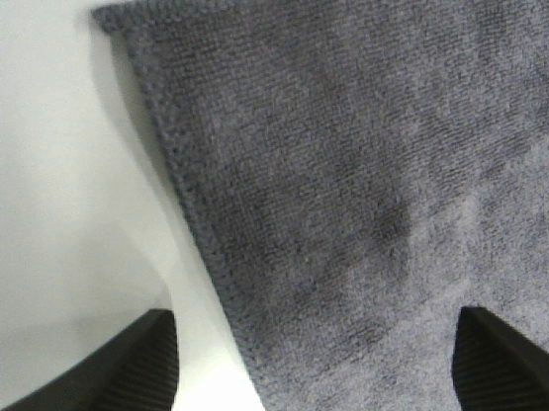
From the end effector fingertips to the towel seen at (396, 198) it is 5.0 centimeters.
